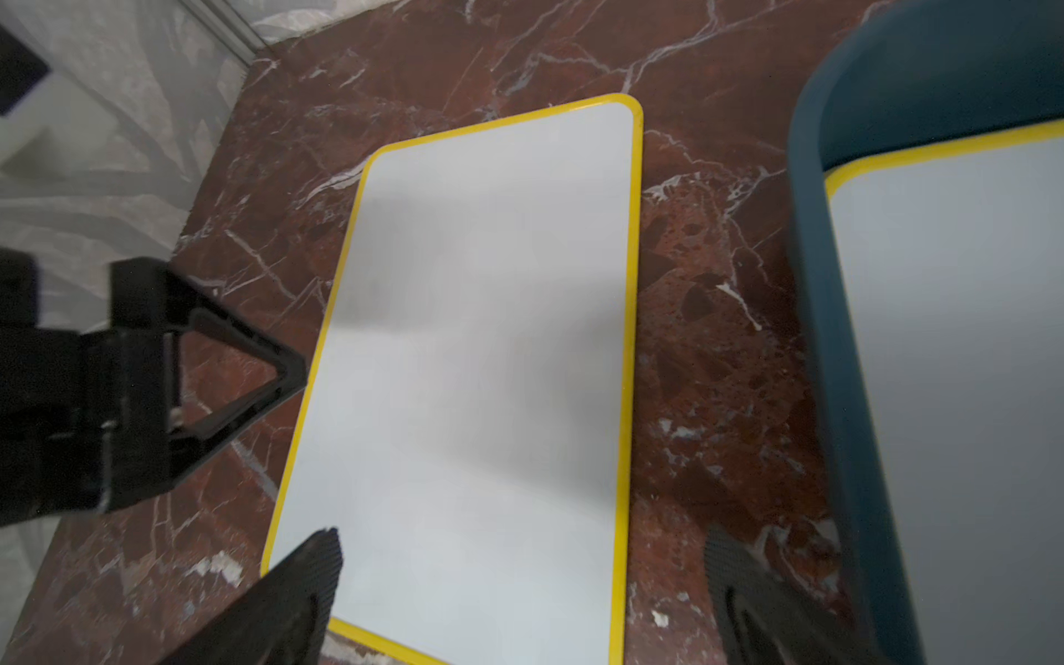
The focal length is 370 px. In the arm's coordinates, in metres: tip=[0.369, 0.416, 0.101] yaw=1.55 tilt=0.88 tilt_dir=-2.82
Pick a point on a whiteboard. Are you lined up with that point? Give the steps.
Whiteboard: at (460, 453)
Going straight down, the gripper lands at: (594, 519)
Error right in the picture ≈ -0.071 m
Error up in the picture ≈ 0.029 m
Picture right, in the arm's axes = (cos(yaw), sin(yaw)) = (cos(1.55), sin(1.55)) = (0.021, 1.000)
Picture up, in the arm's axes = (-sin(yaw), cos(yaw)) = (-1.000, 0.021)
Move = error right * picture right + error up * picture up = -0.071 * (0.021, 1.000) + 0.029 * (-1.000, 0.021) = (-0.030, -0.070) m
Goal = tip + move = (0.369, 0.416) + (-0.030, -0.070) = (0.339, 0.346) m
Length of the move = sqrt((-0.030)^2 + (-0.070)^2) = 0.076 m
Lined up (within 0.02 m)? 0.076 >= 0.02, so no
